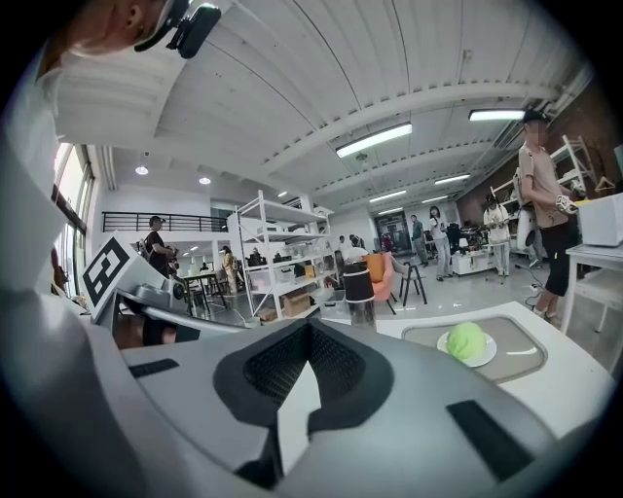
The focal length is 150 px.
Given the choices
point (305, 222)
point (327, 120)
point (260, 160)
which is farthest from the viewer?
point (305, 222)

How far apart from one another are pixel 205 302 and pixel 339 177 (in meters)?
4.555

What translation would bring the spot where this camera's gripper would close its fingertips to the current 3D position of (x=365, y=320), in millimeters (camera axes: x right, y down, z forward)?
(178, 177, 303)

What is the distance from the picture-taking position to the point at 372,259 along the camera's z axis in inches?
92.57

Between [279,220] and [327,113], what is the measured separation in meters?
1.989

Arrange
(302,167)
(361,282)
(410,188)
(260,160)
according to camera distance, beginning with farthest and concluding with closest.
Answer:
(410,188) → (302,167) → (260,160) → (361,282)

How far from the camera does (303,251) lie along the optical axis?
261.0cm

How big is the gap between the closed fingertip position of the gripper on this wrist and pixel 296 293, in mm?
2237

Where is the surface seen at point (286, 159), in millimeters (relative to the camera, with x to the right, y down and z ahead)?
(-402, -1497, 2295)

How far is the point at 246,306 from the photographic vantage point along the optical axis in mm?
2590

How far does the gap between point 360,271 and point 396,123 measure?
282.8 centimetres

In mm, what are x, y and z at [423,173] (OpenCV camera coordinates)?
(3525, -2249, 3613)

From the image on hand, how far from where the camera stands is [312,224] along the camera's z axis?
12.451 ft

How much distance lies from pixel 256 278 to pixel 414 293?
2729mm

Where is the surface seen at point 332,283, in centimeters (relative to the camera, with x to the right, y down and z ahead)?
(55.3, 93.1, 355.8)

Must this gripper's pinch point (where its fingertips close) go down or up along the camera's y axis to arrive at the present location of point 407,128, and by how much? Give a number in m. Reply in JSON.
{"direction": "up", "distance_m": 1.686}

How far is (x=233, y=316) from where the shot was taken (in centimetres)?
209.9

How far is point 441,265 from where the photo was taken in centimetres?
257.8

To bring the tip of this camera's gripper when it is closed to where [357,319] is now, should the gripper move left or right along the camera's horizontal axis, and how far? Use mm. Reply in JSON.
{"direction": "right", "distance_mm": 156}

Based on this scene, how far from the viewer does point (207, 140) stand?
63.94 inches

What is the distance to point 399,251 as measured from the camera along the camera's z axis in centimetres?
490.7

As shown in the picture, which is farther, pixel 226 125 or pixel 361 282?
pixel 226 125

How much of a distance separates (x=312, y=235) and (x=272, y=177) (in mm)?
1517

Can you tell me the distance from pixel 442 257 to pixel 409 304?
63.90 inches

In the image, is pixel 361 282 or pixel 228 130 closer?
pixel 361 282

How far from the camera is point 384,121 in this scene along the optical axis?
1772 millimetres

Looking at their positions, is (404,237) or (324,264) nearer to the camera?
(324,264)
